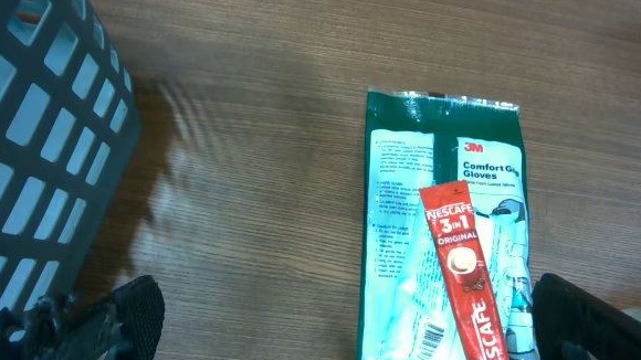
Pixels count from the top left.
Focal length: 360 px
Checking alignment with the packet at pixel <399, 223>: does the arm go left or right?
Right
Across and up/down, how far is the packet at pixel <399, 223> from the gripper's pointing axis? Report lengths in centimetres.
3.6 centimetres right; 8.0 centimetres down
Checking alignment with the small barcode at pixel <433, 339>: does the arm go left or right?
Right
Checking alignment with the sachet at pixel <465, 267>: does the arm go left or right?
Right
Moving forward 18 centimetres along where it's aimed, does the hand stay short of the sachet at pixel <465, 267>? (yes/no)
No
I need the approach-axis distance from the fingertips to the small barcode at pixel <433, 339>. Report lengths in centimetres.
8.1 centimetres
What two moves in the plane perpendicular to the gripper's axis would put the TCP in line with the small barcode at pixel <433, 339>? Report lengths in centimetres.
5.2 centimetres right; 11.9 centimetres down
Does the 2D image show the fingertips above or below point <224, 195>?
Below
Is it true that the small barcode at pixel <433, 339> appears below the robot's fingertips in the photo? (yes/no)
Yes
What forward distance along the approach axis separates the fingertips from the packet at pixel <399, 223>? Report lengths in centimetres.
14.8 centimetres
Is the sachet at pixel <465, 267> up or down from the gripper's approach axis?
Down
